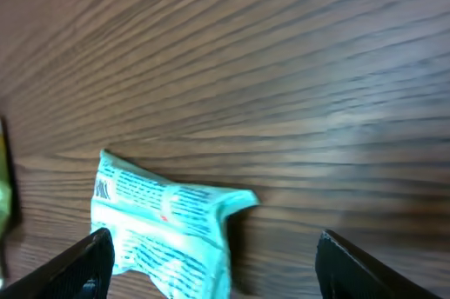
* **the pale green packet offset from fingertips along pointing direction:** 48 mm
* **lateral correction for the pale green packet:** Left by 27 mm
